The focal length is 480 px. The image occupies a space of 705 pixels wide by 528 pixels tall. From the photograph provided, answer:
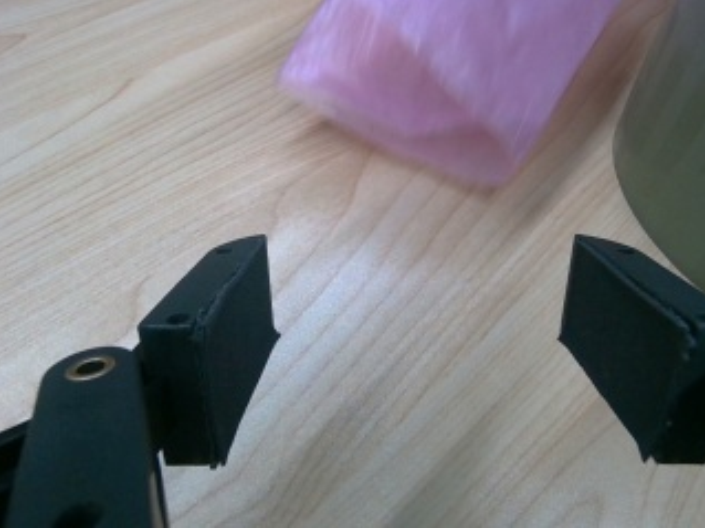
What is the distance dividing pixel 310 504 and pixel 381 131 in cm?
12.6

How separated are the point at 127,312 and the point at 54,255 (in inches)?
1.37

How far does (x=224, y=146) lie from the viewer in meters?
0.186

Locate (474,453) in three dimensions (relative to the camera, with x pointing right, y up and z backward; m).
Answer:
(0.032, -0.049, -0.122)

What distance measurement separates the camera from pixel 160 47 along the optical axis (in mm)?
224

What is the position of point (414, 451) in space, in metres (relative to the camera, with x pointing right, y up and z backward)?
(0.016, -0.048, -0.123)

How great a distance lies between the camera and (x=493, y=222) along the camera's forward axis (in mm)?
166

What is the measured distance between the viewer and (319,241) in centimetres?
16.1

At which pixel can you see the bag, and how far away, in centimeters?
(456,74), 15.0 centimeters

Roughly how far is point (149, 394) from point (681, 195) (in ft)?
0.514

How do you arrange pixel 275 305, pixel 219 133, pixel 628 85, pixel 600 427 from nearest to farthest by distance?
pixel 600 427
pixel 275 305
pixel 219 133
pixel 628 85

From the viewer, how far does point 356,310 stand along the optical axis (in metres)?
0.146

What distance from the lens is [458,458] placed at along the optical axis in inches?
4.78

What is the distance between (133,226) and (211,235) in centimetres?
2.6

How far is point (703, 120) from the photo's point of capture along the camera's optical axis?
131 millimetres

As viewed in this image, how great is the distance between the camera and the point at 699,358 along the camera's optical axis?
0.066 metres

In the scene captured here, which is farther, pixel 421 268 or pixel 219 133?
pixel 219 133

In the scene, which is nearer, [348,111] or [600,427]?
[600,427]
